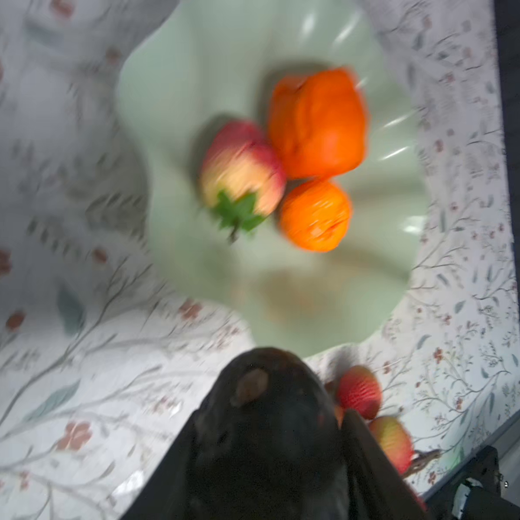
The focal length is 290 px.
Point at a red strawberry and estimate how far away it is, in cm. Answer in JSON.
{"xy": [360, 392], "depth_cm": 23.3}
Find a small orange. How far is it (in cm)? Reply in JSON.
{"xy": [316, 210], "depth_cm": 20.6}
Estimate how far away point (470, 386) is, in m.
0.394
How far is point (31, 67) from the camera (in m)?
0.158
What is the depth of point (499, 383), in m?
0.439
